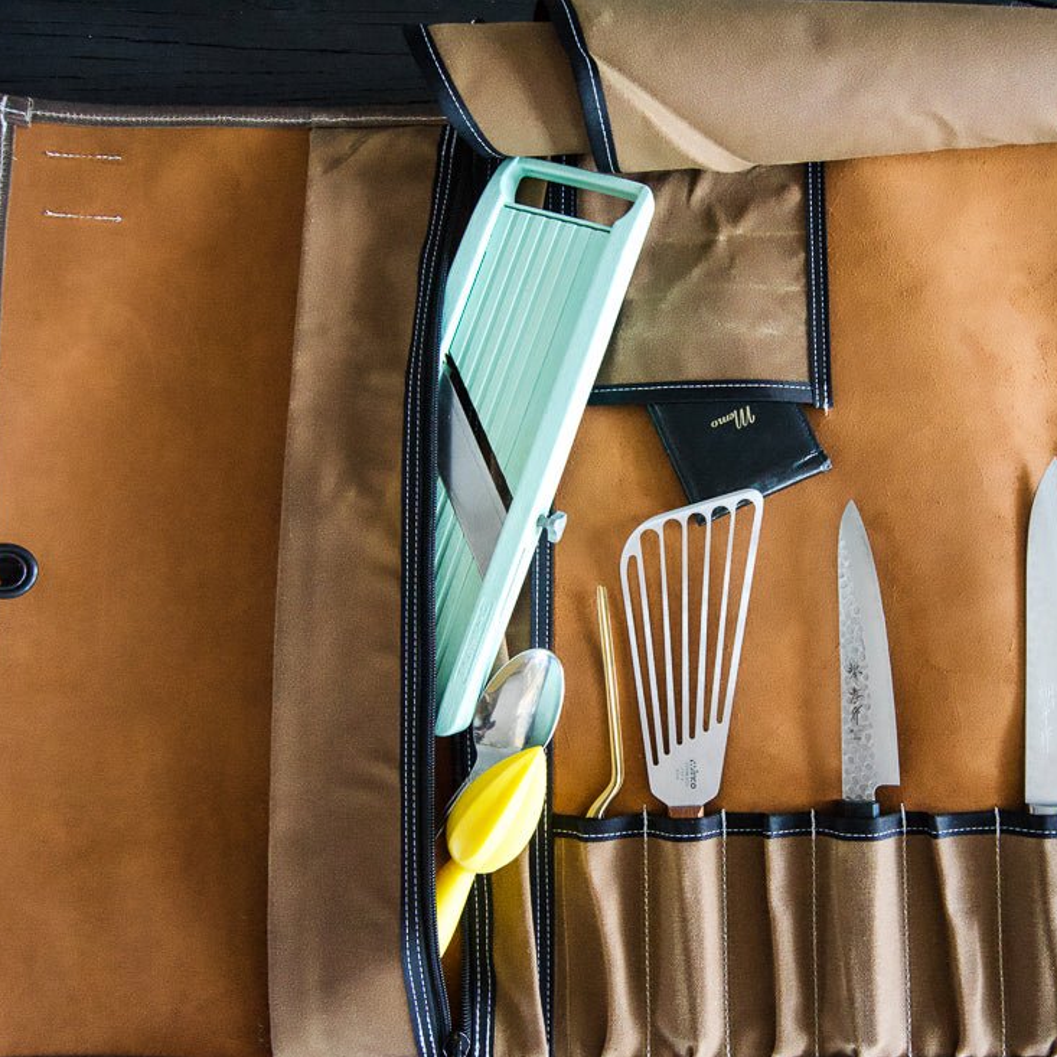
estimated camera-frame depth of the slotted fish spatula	0.643 metres
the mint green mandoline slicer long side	0.291 metres
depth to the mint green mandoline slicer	0.618 metres
